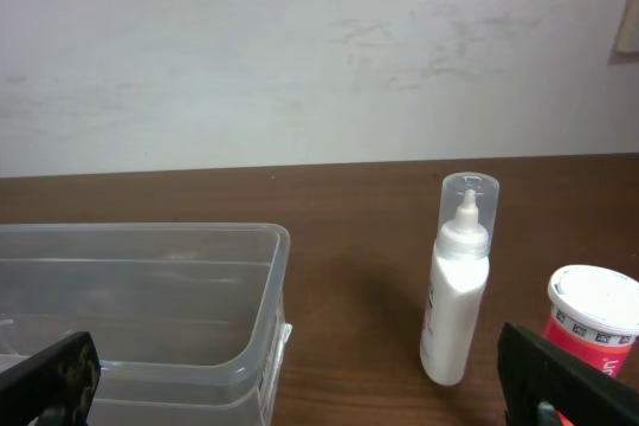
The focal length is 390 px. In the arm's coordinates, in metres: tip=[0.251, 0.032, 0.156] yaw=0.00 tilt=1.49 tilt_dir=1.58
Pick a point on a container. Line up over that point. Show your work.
Container: at (607, 308)
Going straight down, the gripper lands: below the picture
Gap right in the picture ≈ 0.147 m
Gap up in the picture ≈ 0.069 m
Picture right, in the arm's axes = (cos(yaw), sin(yaw)) = (cos(0.00), sin(0.00)) = (1.000, 0.000)
Picture up, in the arm's axes = (-sin(yaw), cos(yaw)) = (0.000, 1.000)
Move = gap right * picture right + gap up * picture up = 0.147 * (1.000, 0.000) + 0.069 * (0.000, 1.000) = (0.147, 0.069) m
Target = tip + move = (0.251, 0.032) + (0.147, 0.069) = (0.398, 0.101) m
Distance to move = sqrt(0.147^2 + 0.069^2) = 0.162 m
Lined up before the move (within 0.02 m)? 0.162 >= 0.02, so no
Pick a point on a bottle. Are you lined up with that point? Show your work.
Bottle: at (459, 270)
Going straight down, the gripper lands: below the picture
Gap right in the picture ≈ 0.095 m
Gap up in the picture ≈ 0.111 m
Picture right, in the arm's axes = (cos(yaw), sin(yaw)) = (cos(0.00), sin(0.00)) = (1.000, 0.000)
Picture up, in the arm's axes = (-sin(yaw), cos(yaw)) = (0.000, 1.000)
Move = gap right * picture right + gap up * picture up = 0.095 * (1.000, 0.000) + 0.111 * (0.000, 1.000) = (0.095, 0.111) m
Target = tip + move = (0.251, 0.032) + (0.095, 0.111) = (0.346, 0.143) m
Distance to move = sqrt(0.095^2 + 0.111^2) = 0.146 m
Lined up (within 0.02 m)? 0.146 >= 0.02, so no
